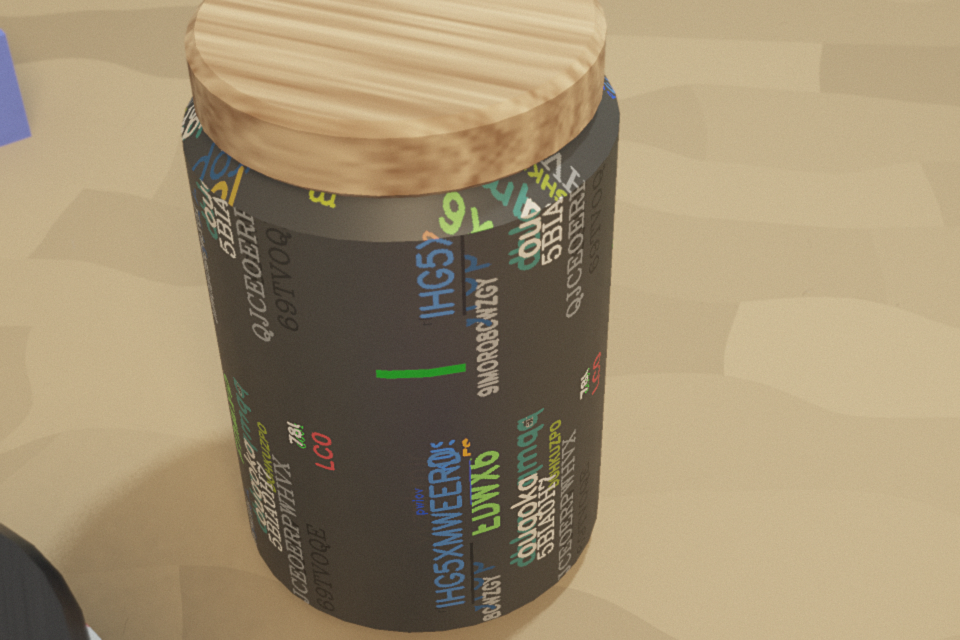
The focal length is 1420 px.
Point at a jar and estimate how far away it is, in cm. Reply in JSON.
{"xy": [409, 290], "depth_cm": 24.1}
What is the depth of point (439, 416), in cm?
26.0
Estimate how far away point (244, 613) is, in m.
0.312
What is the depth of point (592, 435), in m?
0.296
